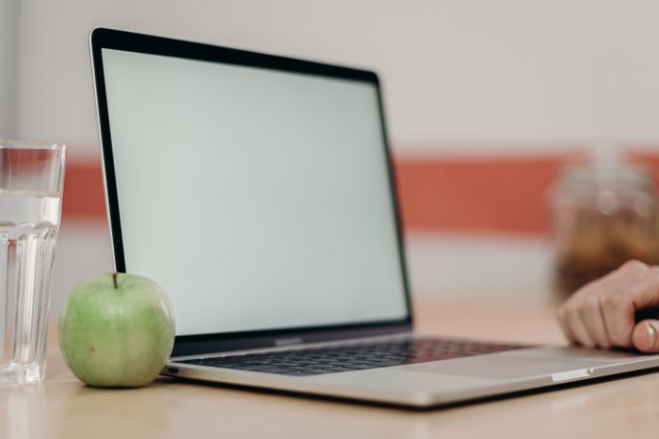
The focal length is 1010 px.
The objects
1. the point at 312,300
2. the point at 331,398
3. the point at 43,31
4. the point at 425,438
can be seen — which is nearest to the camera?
the point at 425,438

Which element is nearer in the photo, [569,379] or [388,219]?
[569,379]

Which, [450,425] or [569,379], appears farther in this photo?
[569,379]

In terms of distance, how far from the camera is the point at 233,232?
1006 millimetres

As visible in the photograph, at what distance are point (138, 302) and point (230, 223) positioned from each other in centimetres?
26

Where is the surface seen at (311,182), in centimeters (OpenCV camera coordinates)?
(-2, -4, 113)

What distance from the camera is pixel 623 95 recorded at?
194 cm

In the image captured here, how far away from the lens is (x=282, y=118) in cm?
110

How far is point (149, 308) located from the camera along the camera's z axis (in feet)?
2.51

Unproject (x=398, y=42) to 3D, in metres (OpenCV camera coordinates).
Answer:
(0.15, -0.39, 2.23)

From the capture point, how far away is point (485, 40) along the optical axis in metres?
2.10

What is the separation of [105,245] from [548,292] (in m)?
1.42

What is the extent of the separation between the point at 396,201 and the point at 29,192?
22.3 inches

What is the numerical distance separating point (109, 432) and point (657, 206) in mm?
1416

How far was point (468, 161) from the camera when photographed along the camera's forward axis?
2.12m

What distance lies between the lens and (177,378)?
82 centimetres

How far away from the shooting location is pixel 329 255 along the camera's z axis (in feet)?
3.70

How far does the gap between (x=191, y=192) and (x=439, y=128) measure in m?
1.27

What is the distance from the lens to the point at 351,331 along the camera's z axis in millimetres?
1120

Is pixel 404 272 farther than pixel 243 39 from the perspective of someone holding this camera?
No

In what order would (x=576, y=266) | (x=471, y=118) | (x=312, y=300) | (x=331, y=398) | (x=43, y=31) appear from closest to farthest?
1. (x=331, y=398)
2. (x=312, y=300)
3. (x=576, y=266)
4. (x=471, y=118)
5. (x=43, y=31)

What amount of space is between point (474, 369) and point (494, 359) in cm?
8

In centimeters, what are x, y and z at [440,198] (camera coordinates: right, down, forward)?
(24, -5, 218)
